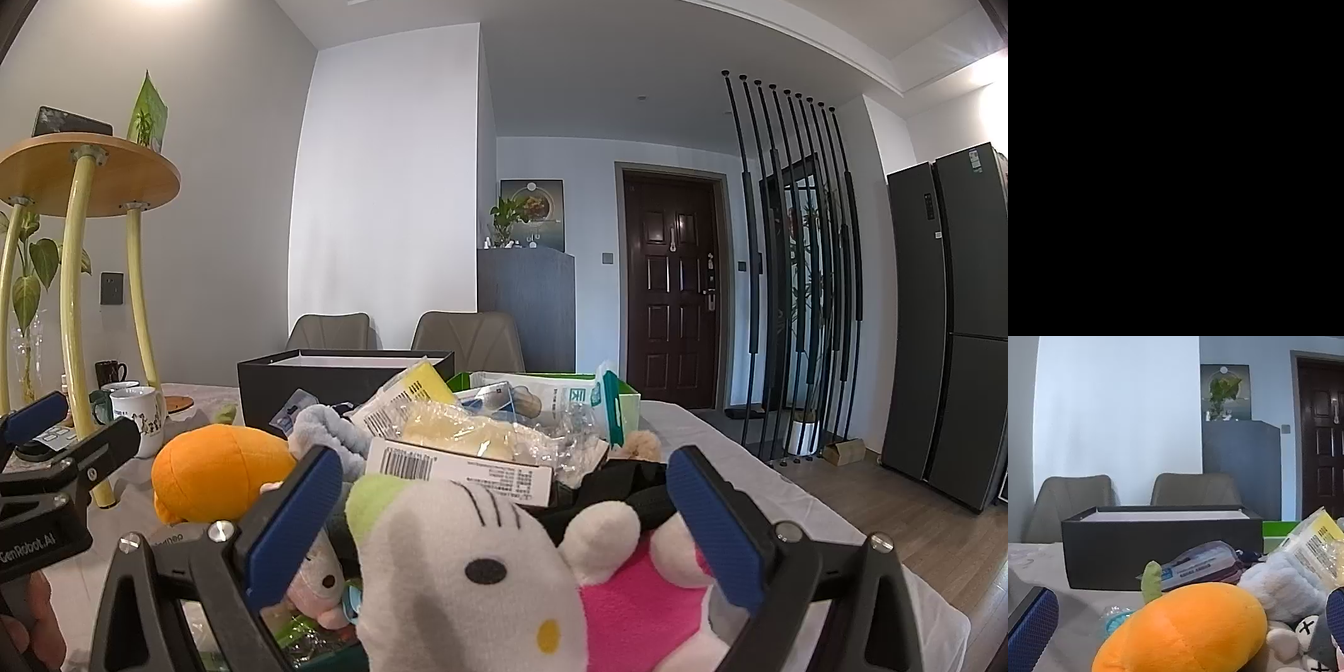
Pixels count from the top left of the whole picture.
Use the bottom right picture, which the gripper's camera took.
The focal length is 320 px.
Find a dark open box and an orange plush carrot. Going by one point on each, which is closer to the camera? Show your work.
Dark open box: pixel (1162, 551), depth ≈ 48.6 cm
Orange plush carrot: pixel (1180, 642), depth ≈ 17.0 cm
Comparison: 17.0 < 48.6
Closer: orange plush carrot
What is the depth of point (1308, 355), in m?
2.861
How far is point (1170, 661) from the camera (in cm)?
16.5
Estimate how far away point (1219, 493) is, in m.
1.465
